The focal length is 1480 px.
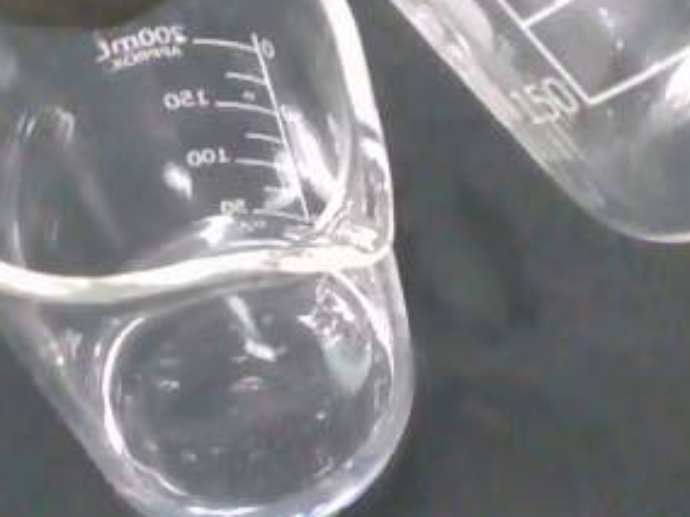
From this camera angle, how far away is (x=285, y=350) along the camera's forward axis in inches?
11.59

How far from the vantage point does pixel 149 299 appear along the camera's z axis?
23.1cm

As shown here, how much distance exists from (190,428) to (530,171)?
91mm

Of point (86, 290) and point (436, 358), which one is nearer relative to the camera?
point (86, 290)

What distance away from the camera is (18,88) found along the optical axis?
0.279 meters

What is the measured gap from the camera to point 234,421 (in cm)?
29.1

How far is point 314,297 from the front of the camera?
29.6cm

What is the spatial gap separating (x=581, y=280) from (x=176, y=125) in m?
0.088

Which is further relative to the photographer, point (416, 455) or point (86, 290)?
point (416, 455)

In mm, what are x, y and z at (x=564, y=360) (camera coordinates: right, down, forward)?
(44, 20, 292)

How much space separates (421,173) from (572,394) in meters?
0.062

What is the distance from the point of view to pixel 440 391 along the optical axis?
0.957ft

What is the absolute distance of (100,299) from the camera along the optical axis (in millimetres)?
226

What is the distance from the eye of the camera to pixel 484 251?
1.008 ft

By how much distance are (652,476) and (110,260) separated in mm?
117

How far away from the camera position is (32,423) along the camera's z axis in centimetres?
30.0

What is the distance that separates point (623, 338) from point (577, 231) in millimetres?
27

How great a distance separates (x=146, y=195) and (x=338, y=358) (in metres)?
0.053

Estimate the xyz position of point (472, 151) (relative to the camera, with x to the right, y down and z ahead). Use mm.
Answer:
(28, -23, 321)

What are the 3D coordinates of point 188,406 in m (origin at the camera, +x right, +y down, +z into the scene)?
(-0.031, 0.029, 0.292)
